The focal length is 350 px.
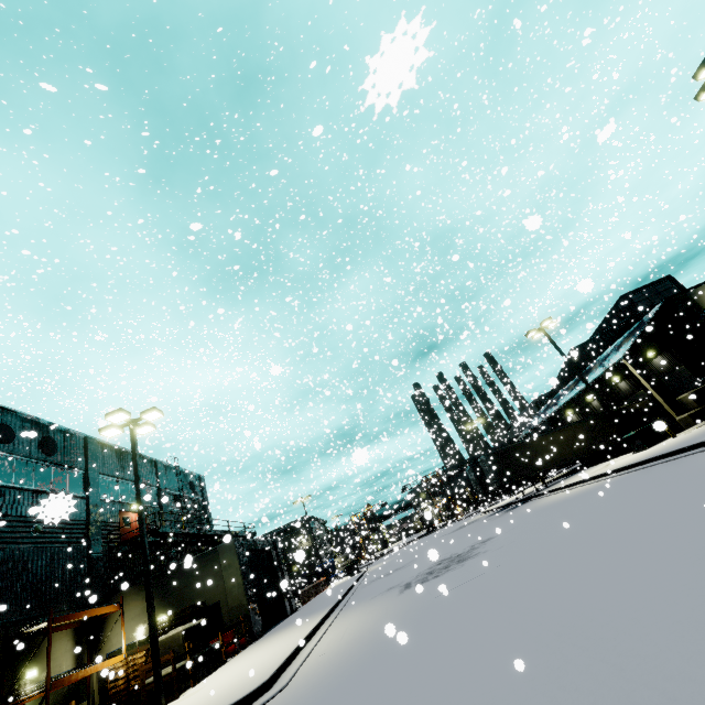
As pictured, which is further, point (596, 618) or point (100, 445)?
point (100, 445)

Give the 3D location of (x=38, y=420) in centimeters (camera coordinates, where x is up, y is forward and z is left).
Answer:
(-394, 2052, 1830)

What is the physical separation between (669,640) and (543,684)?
119 centimetres

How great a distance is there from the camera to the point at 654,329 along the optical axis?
2784 centimetres

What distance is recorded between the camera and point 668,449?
1499cm

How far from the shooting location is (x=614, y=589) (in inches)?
186

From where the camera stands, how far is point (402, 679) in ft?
16.8

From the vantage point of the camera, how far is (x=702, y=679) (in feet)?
8.35

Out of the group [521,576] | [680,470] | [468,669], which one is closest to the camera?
[468,669]

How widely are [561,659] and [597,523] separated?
6.91m

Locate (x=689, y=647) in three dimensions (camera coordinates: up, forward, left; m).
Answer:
(-2.45, 2.94, -2.80)

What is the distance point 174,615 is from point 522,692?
1967 centimetres

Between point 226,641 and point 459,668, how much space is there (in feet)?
54.9

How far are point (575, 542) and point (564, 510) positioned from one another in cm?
700

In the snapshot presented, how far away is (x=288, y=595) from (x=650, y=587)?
24.7m

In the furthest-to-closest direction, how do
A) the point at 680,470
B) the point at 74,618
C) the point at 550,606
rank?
the point at 74,618, the point at 680,470, the point at 550,606

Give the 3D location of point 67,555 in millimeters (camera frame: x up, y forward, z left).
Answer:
(-10964, 19016, 15361)

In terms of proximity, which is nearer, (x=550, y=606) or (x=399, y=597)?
(x=550, y=606)

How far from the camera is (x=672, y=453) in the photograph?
14023 millimetres

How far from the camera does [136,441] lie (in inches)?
583

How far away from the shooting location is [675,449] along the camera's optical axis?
13820 millimetres

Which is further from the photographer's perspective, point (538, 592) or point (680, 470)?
point (680, 470)

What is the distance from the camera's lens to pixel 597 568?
228 inches
